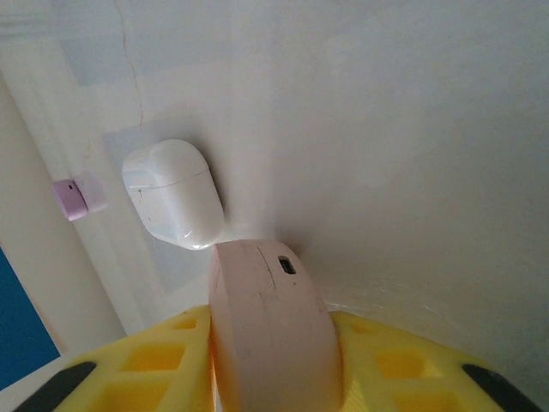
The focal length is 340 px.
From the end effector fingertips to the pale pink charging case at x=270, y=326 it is 2.3 cm.
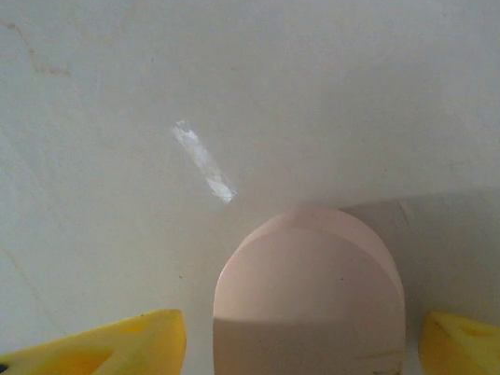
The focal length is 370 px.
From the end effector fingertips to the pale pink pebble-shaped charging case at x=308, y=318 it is 1.7 cm.
